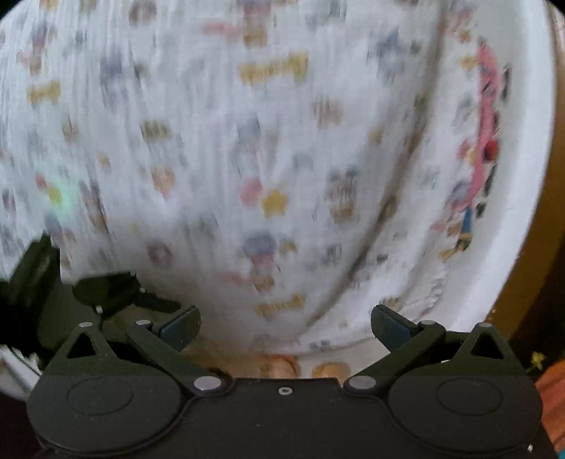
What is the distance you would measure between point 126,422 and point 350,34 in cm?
32.5

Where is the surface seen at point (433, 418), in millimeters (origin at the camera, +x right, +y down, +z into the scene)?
(29, 34, 37)

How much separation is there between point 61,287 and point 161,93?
0.23m

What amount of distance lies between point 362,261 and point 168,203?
25.5 centimetres

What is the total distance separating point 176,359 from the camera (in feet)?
0.21

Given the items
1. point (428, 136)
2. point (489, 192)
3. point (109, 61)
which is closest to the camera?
point (109, 61)

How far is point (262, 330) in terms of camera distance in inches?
14.74

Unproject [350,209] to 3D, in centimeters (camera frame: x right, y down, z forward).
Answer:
(7.5, -3.9, 29.7)

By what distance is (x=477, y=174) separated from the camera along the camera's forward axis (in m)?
0.31

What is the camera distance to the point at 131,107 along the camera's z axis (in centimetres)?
21.8

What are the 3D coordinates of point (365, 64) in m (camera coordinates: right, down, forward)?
(0.085, -0.189, 0.224)

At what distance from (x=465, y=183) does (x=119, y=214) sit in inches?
18.09

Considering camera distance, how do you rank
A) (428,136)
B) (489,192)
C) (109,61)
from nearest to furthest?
(109,61) < (428,136) < (489,192)

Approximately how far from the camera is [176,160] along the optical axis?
0.25 m

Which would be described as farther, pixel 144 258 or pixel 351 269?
pixel 351 269

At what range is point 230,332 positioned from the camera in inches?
14.50

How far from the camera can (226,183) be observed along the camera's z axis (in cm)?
26.9

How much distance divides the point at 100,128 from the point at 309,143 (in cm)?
23.6

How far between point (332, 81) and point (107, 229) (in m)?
0.31

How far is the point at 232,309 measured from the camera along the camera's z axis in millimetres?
347

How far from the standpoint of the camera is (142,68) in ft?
0.66

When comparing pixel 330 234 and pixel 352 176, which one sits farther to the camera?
pixel 330 234

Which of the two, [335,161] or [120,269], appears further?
[120,269]
